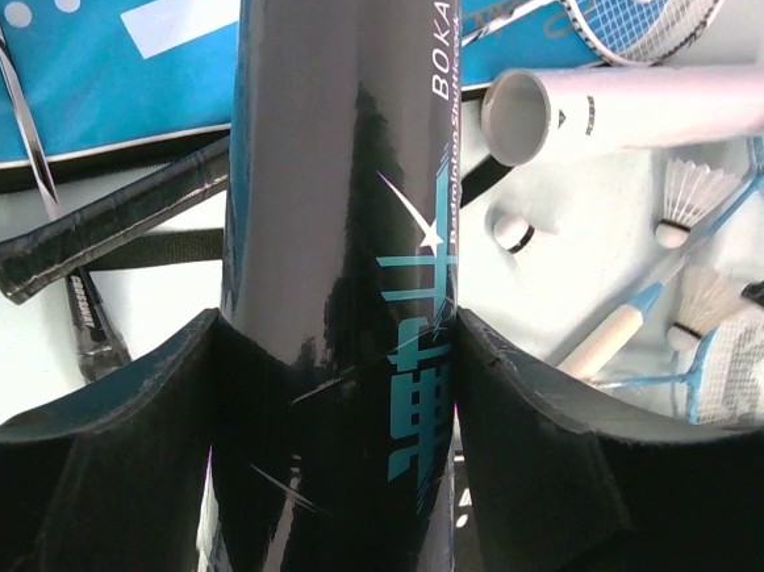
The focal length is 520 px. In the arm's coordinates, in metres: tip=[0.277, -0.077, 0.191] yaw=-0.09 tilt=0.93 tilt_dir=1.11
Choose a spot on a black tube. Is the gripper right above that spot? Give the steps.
Black tube: pixel (333, 474)
Spot straight below the gripper: (341, 321)
Gap right in the image ≈ -0.019 m
Gap up in the image ≈ -0.028 m
Image right, in the arm's axes = (cos(yaw), sin(yaw)) = (cos(-0.09), sin(-0.09)) = (0.996, -0.090)
Image up, in the arm's axes = (-sin(yaw), cos(yaw)) = (0.090, 0.996)
Move = gap right × image right + gap up × image up = -0.019 × (0.996, -0.090) + (-0.028) × (0.090, 0.996) = (-0.021, -0.026) m
Goal = tip + move = (0.277, -0.077) + (-0.021, -0.026) = (0.256, -0.103) m
Distance to move = √((-0.021)² + (-0.026)²) = 0.033 m
Lined up (within 0.02 m)? 0.033 ≥ 0.02, so no
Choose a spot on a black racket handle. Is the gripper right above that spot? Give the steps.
Black racket handle: pixel (23, 263)
Spot straight below the gripper: (341, 321)
Gap right in the image ≈ -0.096 m
Gap up in the image ≈ 0.013 m
Image right, in the arm's axes = (cos(yaw), sin(yaw)) = (cos(-0.09), sin(-0.09)) = (0.996, -0.090)
Image up, in the arm's axes = (-sin(yaw), cos(yaw)) = (0.090, 0.996)
Move = gap right × image right + gap up × image up = -0.096 × (0.996, -0.090) + 0.013 × (0.090, 0.996) = (-0.094, 0.022) m
Goal = tip + move = (0.277, -0.077) + (-0.094, 0.022) = (0.183, -0.055) m
Distance to move = √((-0.094)² + 0.022²) = 0.097 m
Lined up (within 0.02 m)? 0.097 ≥ 0.02, so no
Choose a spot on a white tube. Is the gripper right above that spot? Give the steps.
White tube: pixel (541, 115)
Spot straight below the gripper: (341, 321)
Gap right in the image ≈ 0.200 m
Gap up in the image ≈ 0.104 m
Image right, in the arm's axes = (cos(yaw), sin(yaw)) = (cos(-0.09), sin(-0.09)) = (0.996, -0.090)
Image up, in the arm's axes = (-sin(yaw), cos(yaw)) = (0.090, 0.996)
Move = gap right × image right + gap up × image up = 0.200 × (0.996, -0.090) + 0.104 × (0.090, 0.996) = (0.209, 0.086) m
Goal = tip + move = (0.277, -0.077) + (0.209, 0.086) = (0.486, 0.009) m
Distance to move = √(0.209² + 0.086²) = 0.226 m
Lined up (within 0.02 m)? 0.226 ≥ 0.02, so no
